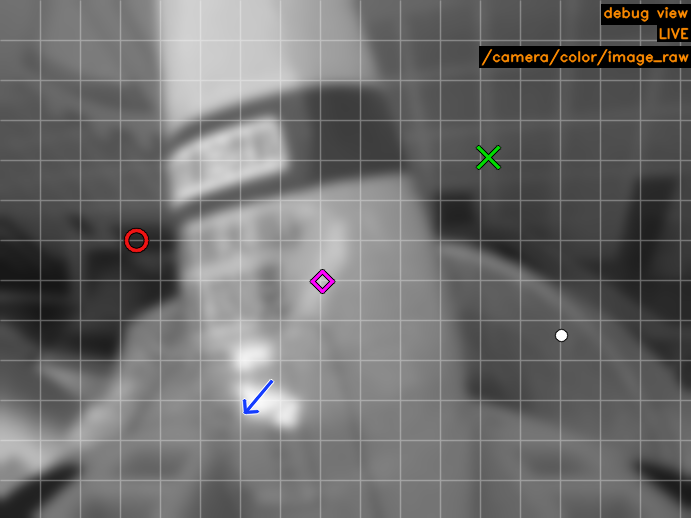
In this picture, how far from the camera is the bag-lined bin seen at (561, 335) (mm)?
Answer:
208
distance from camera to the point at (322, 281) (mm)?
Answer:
61
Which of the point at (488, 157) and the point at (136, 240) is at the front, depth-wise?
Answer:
point at (488, 157)
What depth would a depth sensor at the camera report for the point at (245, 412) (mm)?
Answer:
61
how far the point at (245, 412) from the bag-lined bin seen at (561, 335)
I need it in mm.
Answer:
191
